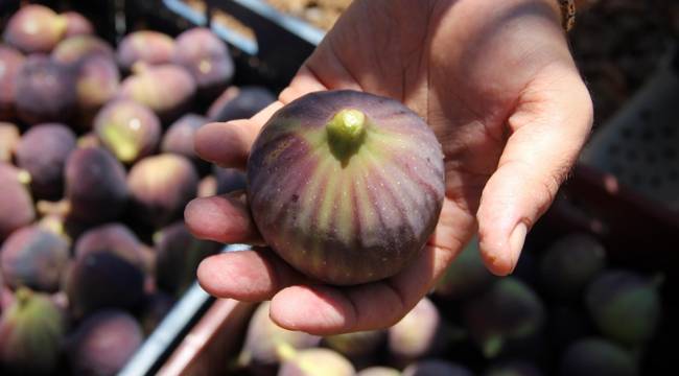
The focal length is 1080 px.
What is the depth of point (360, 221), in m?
0.32
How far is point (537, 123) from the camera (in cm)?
33.4
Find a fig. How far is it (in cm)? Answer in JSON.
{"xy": [346, 185], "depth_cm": 31.8}
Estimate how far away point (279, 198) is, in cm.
32.6
